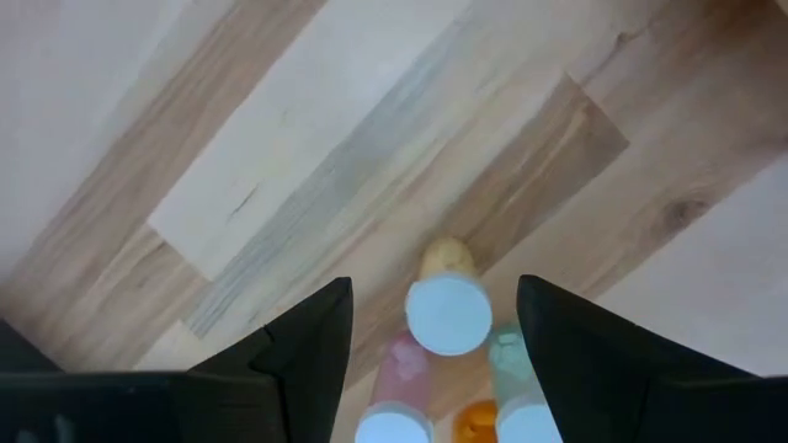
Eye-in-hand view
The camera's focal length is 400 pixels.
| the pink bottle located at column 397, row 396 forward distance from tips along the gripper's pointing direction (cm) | 2 |
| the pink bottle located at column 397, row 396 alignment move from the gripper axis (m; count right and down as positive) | -0.01, 0.05 |
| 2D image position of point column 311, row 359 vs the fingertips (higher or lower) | lower |
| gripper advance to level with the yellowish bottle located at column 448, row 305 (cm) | 1 |
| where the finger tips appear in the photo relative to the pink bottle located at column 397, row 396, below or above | above |
